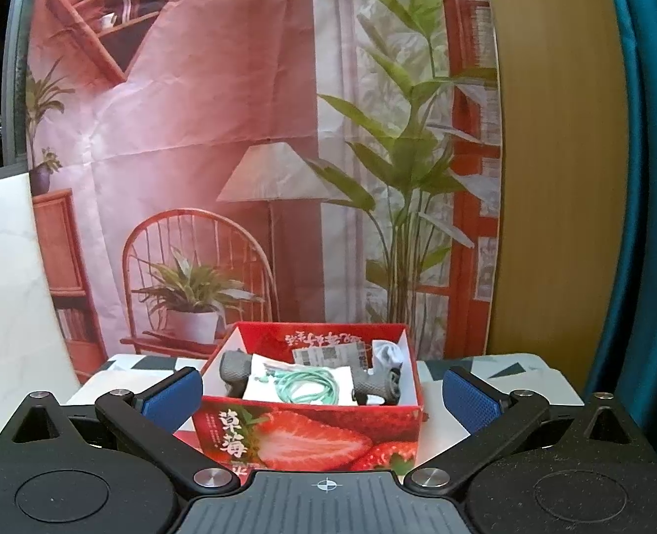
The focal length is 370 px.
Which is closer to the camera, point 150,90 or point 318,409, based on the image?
point 318,409

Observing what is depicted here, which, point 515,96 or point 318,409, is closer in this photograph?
point 318,409

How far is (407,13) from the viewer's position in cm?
63.8

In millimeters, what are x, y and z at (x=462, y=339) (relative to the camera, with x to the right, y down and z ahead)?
(322, 172, 835)

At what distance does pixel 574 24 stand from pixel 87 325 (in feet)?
5.019

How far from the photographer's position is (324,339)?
64.2 cm

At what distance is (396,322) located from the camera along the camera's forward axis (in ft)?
2.766

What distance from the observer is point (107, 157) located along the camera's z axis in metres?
0.783

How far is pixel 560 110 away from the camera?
63.6 centimetres

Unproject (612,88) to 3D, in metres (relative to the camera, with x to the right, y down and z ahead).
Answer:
(0.659, -0.423, 0.592)

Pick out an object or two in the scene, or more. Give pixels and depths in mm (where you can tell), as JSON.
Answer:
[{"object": "printed packet", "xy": [328, 357], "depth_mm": 650}, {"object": "red strawberry-print box", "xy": [310, 442], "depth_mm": 438}, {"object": "white sock", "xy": [390, 355], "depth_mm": 577}, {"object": "coiled green cord", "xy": [313, 385]}]

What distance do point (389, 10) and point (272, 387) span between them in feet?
2.481

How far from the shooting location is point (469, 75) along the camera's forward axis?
2.189ft

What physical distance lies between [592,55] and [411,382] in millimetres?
822

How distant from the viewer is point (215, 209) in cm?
80.3

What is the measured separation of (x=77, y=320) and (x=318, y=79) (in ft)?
3.143

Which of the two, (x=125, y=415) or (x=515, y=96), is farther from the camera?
(x=515, y=96)

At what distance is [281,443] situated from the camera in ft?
1.458
